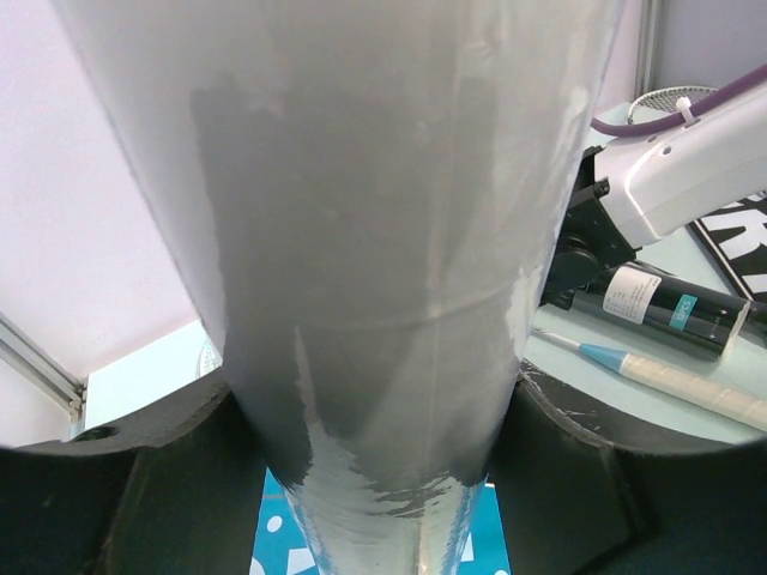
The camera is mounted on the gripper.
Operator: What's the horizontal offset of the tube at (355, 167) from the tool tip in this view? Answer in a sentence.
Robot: The side offset from the fingertips to the tube at (355, 167) works out to 0.2 cm to the left.
